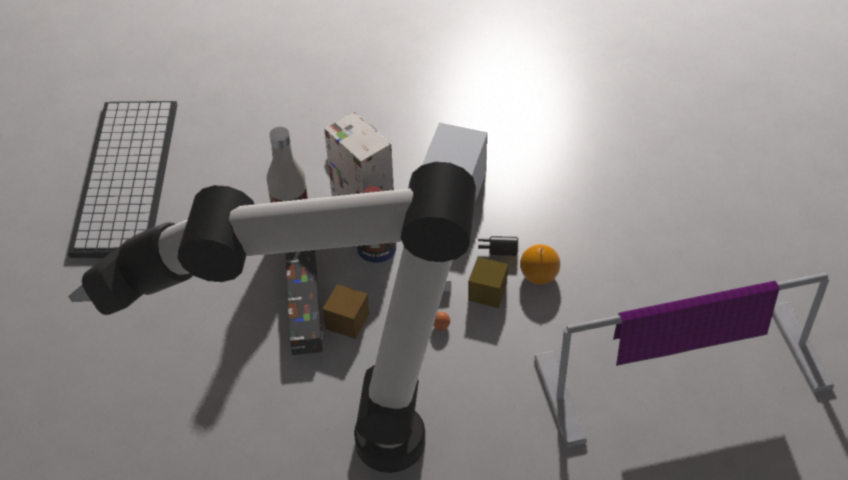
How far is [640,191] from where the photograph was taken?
82.41 inches

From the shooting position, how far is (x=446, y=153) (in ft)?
6.66

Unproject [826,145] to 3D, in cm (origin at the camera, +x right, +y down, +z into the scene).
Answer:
(69.7, -16.4, 215.6)

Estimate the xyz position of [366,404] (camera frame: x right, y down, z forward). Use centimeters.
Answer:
(-7.7, 22.1, 167.2)

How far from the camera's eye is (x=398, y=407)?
1.66 meters

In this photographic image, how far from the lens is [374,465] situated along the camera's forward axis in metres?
1.74

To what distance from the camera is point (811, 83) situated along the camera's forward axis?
7.410 feet

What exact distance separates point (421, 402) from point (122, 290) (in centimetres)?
52.5

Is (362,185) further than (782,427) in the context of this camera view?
Yes

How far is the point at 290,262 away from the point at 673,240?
62.0cm

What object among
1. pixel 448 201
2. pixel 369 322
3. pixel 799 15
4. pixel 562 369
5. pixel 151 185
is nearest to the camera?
pixel 448 201

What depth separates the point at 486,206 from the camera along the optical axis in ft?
6.82

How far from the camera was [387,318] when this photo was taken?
60.85 inches

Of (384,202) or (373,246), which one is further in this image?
(373,246)

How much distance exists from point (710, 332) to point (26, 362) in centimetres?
101.8

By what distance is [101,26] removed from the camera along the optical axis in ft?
7.87

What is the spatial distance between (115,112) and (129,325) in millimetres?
471

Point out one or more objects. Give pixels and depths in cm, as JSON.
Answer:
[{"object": "plug", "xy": [501, 245], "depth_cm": 198.4}, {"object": "box", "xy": [303, 302], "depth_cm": 190.6}]
